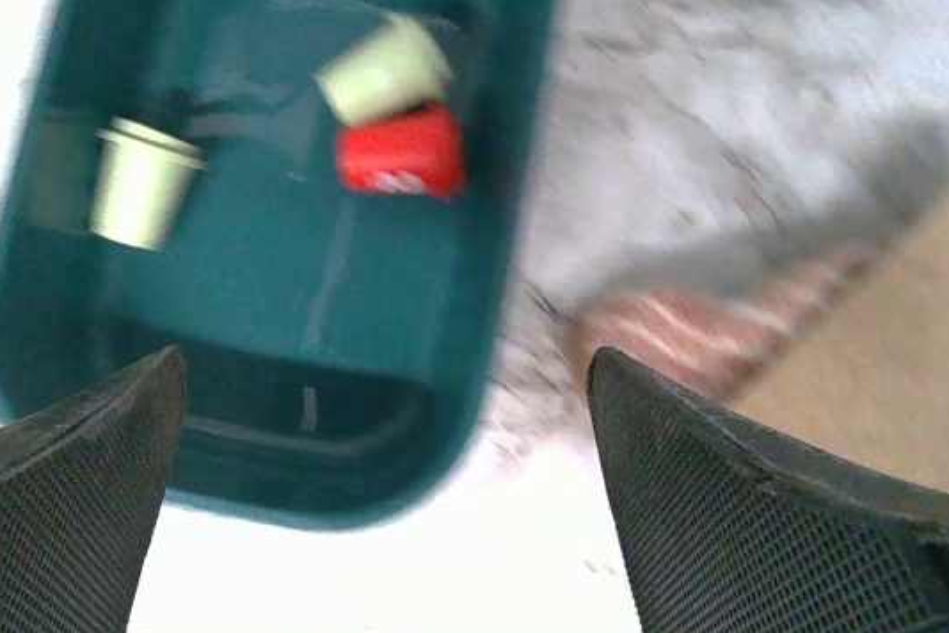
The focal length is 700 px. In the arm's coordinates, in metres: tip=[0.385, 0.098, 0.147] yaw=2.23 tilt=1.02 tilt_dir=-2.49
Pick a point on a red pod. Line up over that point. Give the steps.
Red pod: pixel (411, 153)
Going straight down, the gripper lands at: (379, 379)
Gap right in the image ≈ 0.012 m
Gap up in the image ≈ 0.083 m
Image right, in the arm's axes = (cos(yaw), sin(yaw)) = (cos(2.23), sin(2.23)) = (-0.612, 0.790)
Image up, in the arm's axes = (-sin(yaw), cos(yaw)) = (-0.790, -0.612)
Move = gap right × image right + gap up × image up = 0.012 × (-0.612, 0.790) + 0.083 × (-0.790, -0.612) = (-0.073, -0.041) m
New position = tip + move = (0.385, 0.098) + (-0.073, -0.041) = (0.312, 0.057) m
Length of the move = √((-0.073)² + (-0.041)²) = 0.084 m
Lined up already (within 0.02 m)? 0.084 ≥ 0.02, so no
